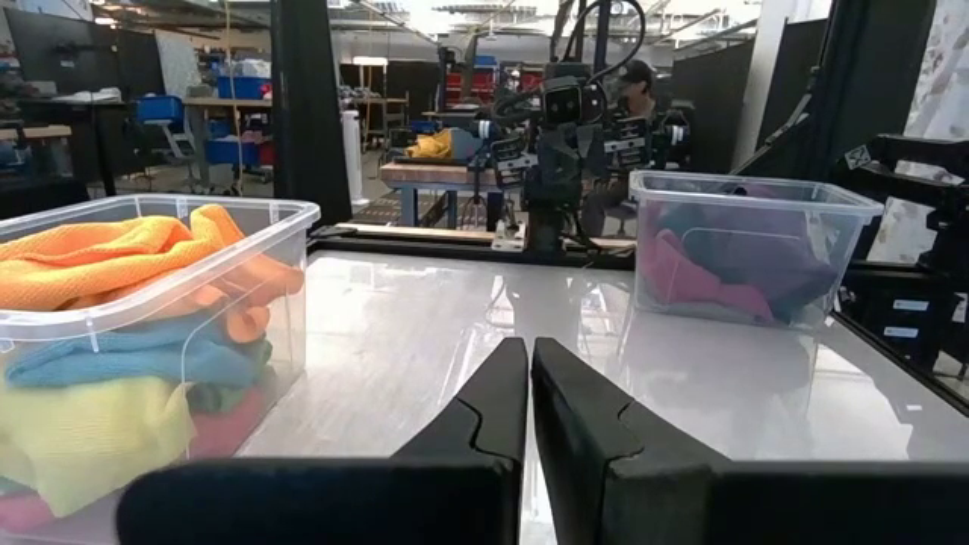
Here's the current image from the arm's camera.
<question>What's the sideways correction so the jaws line up with the towel at column 179, row 348?</question>
<answer>0.193 m to the left</answer>
<question>How far forward of the tool tip is the towel at column 179, row 348, along the tool axis?</question>
<answer>0.159 m</answer>
